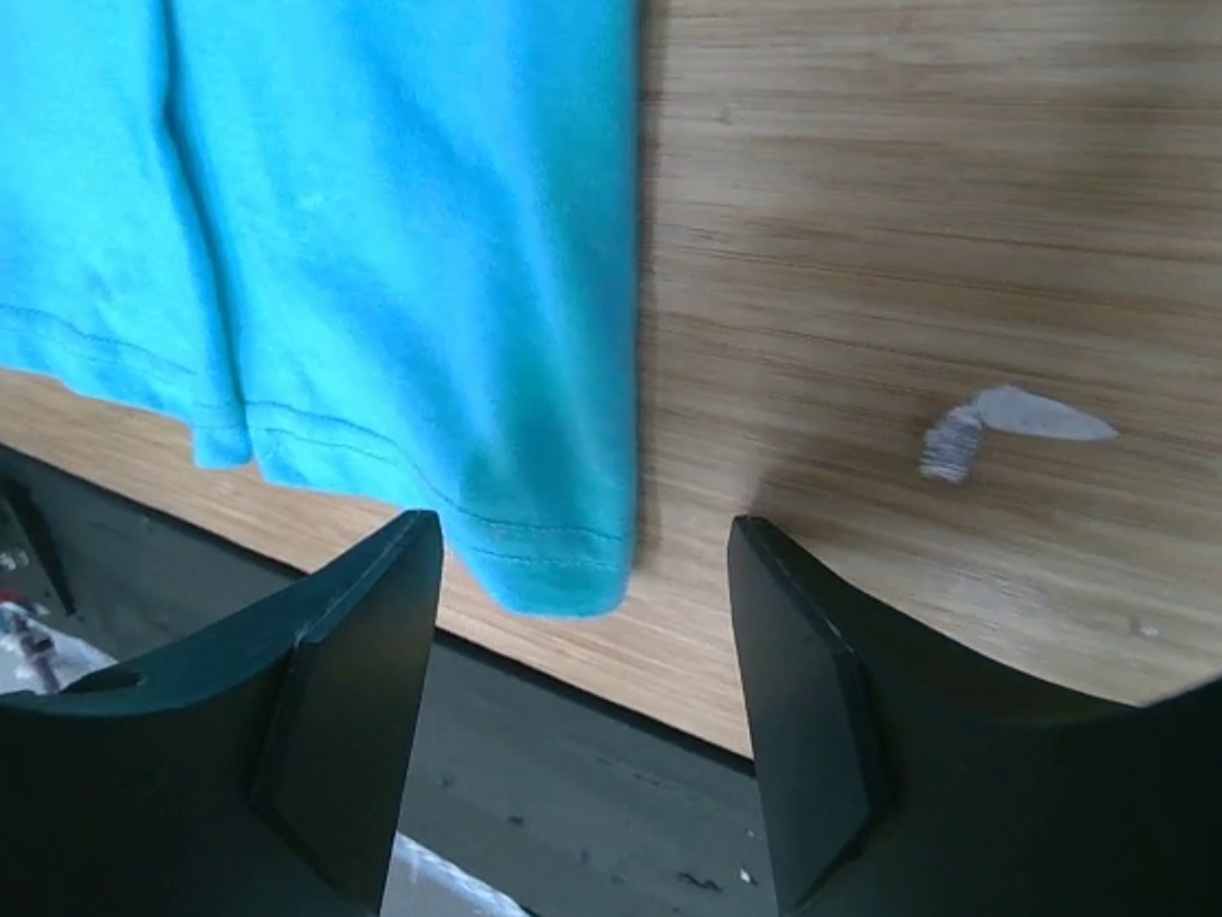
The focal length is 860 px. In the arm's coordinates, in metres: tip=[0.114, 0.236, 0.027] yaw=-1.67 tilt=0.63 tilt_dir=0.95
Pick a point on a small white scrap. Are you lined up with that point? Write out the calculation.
Small white scrap: pixel (1003, 407)
Going straight down, the gripper lands at: (602, 514)
Error right in the picture ≈ 0.058 m
Error up in the picture ≈ 0.037 m
Picture right, in the arm's axes = (cos(yaw), sin(yaw)) = (cos(-1.67), sin(-1.67)) = (-0.099, -0.995)
Picture up, in the arm's axes = (-sin(yaw), cos(yaw)) = (0.995, -0.099)
Move = error right * picture right + error up * picture up = 0.058 * (-0.099, -0.995) + 0.037 * (0.995, -0.099) = (0.031, -0.061) m
Goal = tip + move = (0.114, 0.236) + (0.031, -0.061) = (0.145, 0.175) m
Length of the move = sqrt(0.031^2 + (-0.061)^2) = 0.068 m
Lined up (within 0.02 m)? 0.068 >= 0.02, so no
